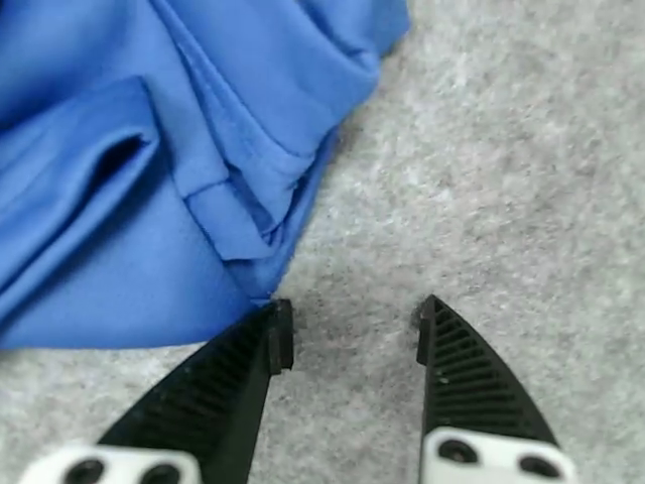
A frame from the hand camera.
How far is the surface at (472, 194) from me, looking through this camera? 11.3 cm.
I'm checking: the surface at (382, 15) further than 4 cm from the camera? Yep.
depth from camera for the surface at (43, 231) 9.0 cm.
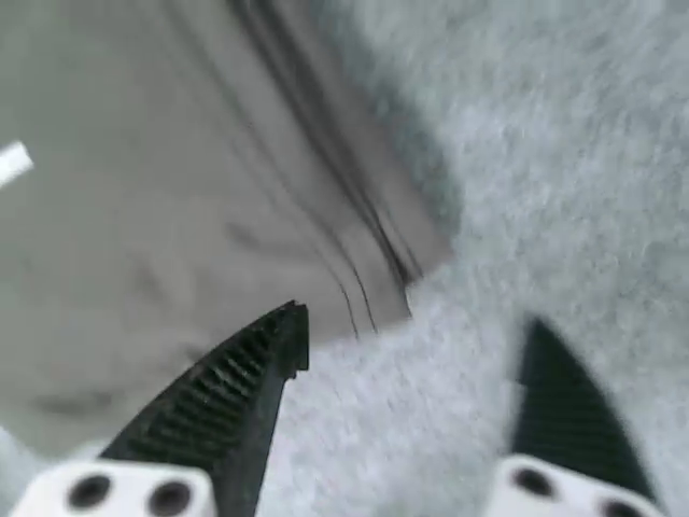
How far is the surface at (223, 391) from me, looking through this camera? 9.8 cm.
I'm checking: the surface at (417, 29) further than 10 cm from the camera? Yep.
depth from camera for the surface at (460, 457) 20.5 cm.
